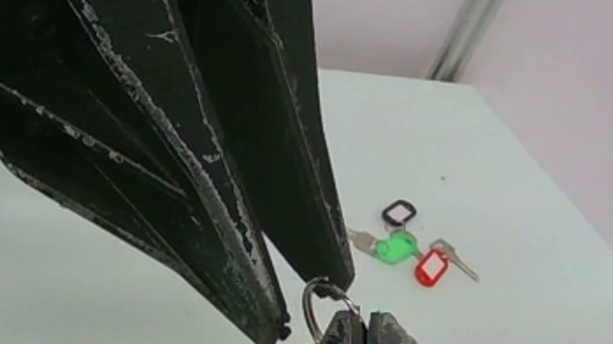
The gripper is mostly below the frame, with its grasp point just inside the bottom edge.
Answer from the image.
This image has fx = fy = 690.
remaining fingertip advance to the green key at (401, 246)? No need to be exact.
Approx. 29 centimetres.
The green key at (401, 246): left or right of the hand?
Right.
